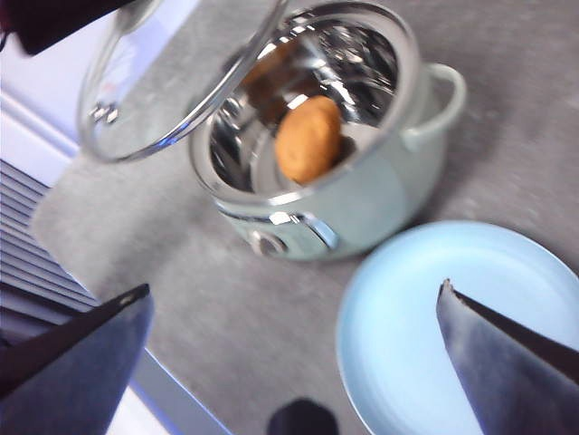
Question: Based on the wrist camera, what up or down move of the end effector aligns it with the plate at x=426, y=317, in centimeters?
Answer: Down: 14.1 cm

Question: Tell me the gap between the fingertips and the orange-brown potato at x=308, y=138. [centimeters]
Answer: Roughly 28.1 cm

Question: Tool tip moves 10 cm along its heading. Still short of the steamer at x=362, y=196 afterwards? (yes/no)
Answer: Yes

Question: Is the steamer at x=362, y=196 on the left or right of the gripper as seen in the photo?
Answer: Right

Question: How much lateral travel brings the tool tip in line with the plate at x=426, y=317, in centimeters?
Answer: Right: 11.5 cm

Question: how far forward along the approach axis is the plate at x=426, y=317 relative to the finger tips
[centimeters]
Answer: Roughly 18.8 cm

